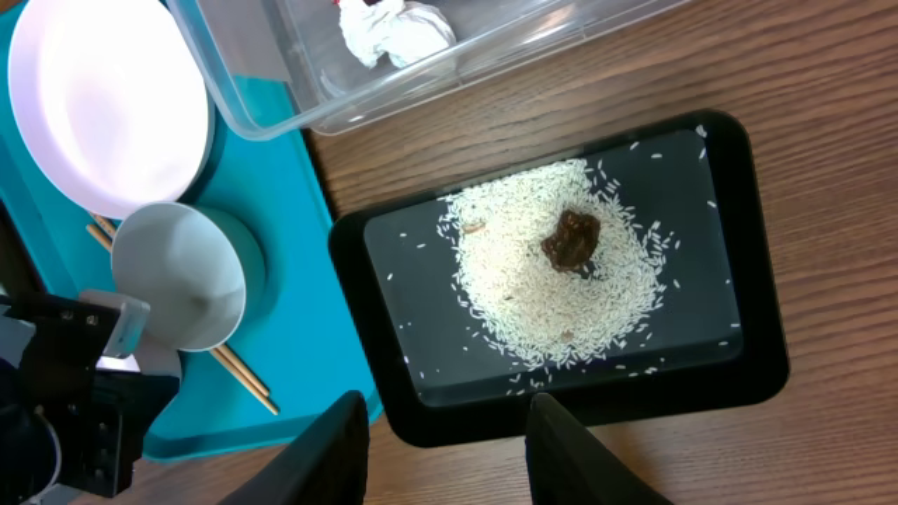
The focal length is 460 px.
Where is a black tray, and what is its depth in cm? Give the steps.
Pixel: (712, 355)
Endpoints: (355, 323), (766, 250)
Size in the image = √((766 − 355)² + (323 − 250)²) = 417 px
True size ≈ 27.7 cm
Distance from the camera = focal length × true size ÷ size in the image = 460 × 27.7 ÷ 417 = 30.6 cm
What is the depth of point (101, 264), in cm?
41.9
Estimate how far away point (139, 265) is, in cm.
37.1
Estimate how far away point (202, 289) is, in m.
0.396
